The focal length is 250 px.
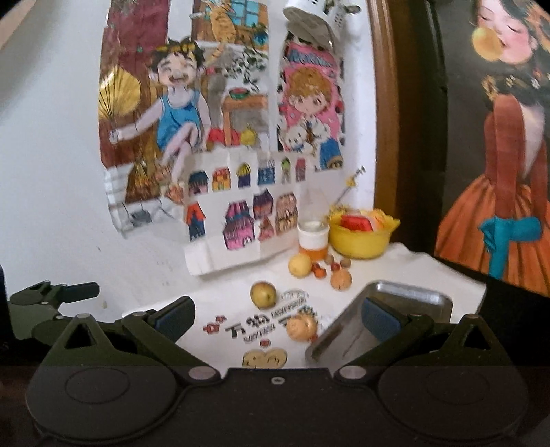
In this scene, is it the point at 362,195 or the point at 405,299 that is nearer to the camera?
the point at 405,299

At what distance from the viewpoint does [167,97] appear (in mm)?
398

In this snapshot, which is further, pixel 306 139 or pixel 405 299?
pixel 306 139

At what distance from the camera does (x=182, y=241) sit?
51.4cm

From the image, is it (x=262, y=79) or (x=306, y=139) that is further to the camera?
(x=306, y=139)

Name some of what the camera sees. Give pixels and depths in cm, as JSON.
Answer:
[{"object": "white-lidded jar", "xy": [313, 238], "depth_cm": 65.0}, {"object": "brownish round fruit", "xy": [301, 327], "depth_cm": 39.8}, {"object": "yellow fruit", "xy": [299, 265], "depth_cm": 60.0}, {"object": "greenish-yellow fruit", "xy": [263, 294], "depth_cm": 48.2}, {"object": "metal tray", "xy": [406, 303], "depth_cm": 48.5}, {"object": "yellow bowl", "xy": [359, 237], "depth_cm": 63.1}]

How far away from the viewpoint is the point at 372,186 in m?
0.789

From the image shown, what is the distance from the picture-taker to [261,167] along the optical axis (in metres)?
0.569

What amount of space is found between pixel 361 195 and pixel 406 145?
0.230m

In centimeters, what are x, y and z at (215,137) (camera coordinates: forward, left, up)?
(49.0, 12.9, 20.5)

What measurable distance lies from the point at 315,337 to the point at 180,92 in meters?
0.517

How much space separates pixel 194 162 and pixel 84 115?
0.806ft

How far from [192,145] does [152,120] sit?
0.320ft

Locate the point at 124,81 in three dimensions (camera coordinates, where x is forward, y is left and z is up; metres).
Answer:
(0.337, 0.275, 0.279)

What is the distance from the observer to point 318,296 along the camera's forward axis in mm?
539

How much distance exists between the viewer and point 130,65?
332mm

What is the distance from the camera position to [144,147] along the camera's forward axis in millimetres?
407

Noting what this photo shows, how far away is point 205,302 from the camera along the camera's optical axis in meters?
0.519
